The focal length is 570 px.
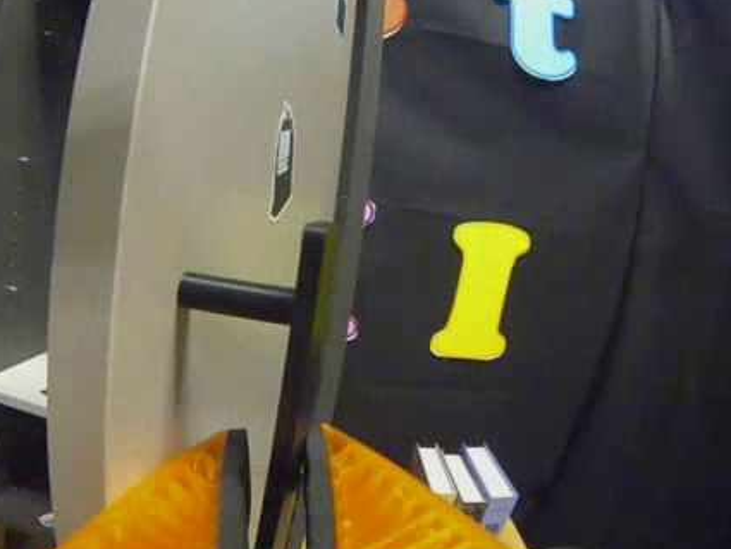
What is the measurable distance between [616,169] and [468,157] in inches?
13.21

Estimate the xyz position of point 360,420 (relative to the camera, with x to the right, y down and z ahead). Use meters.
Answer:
(-0.002, 0.318, 1.027)

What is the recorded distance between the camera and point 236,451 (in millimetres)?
131

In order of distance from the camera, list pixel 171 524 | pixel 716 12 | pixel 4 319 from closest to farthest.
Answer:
pixel 171 524 → pixel 4 319 → pixel 716 12

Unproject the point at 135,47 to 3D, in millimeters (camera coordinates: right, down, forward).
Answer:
(-49, -55, 101)

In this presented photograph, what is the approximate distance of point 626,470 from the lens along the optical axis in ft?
3.302

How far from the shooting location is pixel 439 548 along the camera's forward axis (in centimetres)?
9.0

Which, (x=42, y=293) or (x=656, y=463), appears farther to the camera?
(x=656, y=463)

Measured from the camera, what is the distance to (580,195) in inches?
40.82

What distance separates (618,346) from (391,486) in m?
1.111

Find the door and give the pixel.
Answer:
(196, 121)

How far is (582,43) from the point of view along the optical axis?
1.007 m

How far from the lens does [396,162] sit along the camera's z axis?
38.20 inches

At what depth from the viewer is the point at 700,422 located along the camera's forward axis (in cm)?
87.7

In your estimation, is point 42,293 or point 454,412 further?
point 454,412

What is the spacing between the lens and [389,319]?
1.006 m

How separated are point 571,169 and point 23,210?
0.953 m

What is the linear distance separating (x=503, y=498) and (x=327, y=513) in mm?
590
